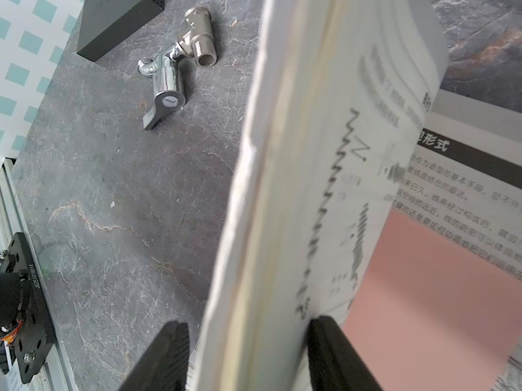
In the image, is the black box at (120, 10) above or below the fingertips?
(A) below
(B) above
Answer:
(B) above
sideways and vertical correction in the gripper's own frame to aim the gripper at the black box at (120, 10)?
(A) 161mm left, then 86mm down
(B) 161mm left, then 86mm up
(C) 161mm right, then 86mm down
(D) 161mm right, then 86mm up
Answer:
(B) 161mm left, then 86mm up
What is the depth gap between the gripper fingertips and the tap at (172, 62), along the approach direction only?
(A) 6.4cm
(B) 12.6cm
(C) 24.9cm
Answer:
(C) 24.9cm
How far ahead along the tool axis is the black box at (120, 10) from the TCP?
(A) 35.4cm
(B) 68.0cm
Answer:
(A) 35.4cm
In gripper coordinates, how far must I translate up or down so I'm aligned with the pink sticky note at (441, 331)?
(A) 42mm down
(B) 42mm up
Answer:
(A) 42mm down
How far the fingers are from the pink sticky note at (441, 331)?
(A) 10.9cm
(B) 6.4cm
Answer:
(A) 10.9cm
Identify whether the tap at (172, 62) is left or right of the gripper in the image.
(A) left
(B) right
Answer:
(A) left
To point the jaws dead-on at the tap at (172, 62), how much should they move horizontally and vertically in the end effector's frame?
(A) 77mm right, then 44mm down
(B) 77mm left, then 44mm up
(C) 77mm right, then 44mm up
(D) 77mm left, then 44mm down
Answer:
(B) 77mm left, then 44mm up
